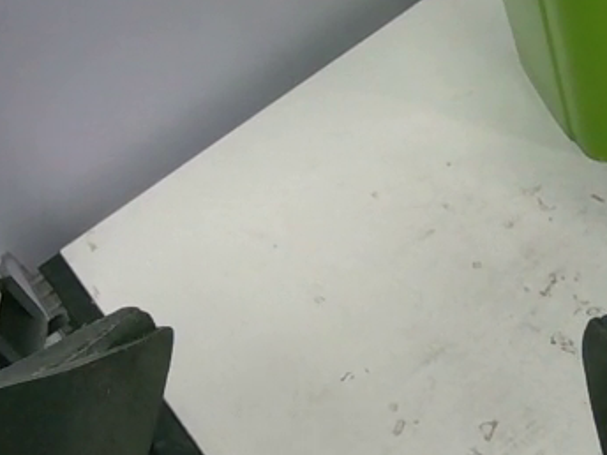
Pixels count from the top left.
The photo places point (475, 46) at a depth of 78.9 cm.
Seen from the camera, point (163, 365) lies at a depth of 15.5 cm.
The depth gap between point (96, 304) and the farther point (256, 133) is 10.8 cm.
